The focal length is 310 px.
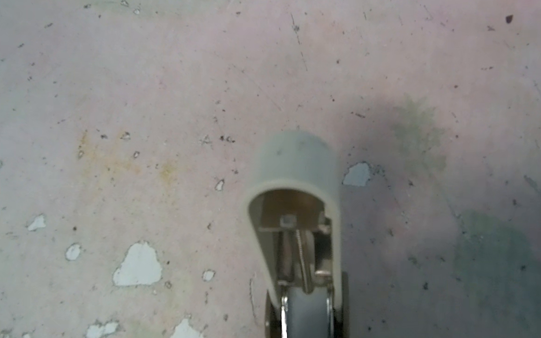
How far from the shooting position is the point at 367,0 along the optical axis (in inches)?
5.90

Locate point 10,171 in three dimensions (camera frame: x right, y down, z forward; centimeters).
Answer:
(-12.3, 0.1, 16.7)

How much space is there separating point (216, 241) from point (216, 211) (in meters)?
0.012

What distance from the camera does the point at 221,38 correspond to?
0.529 feet

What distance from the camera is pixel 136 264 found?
141mm

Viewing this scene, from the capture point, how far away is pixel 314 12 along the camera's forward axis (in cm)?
15.4

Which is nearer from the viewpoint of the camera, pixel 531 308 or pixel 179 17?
pixel 531 308

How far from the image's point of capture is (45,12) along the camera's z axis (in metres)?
0.188

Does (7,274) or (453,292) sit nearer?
(453,292)

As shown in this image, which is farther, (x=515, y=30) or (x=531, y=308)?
(x=515, y=30)

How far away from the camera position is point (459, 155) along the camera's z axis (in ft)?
0.404

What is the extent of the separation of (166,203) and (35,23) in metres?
0.125

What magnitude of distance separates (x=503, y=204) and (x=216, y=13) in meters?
0.155

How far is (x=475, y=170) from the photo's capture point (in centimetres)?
12.1

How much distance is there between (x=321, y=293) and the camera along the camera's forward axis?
3.81 inches

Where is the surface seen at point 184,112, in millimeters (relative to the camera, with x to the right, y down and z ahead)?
(-39, -24, 155)

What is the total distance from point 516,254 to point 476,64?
3.04 inches
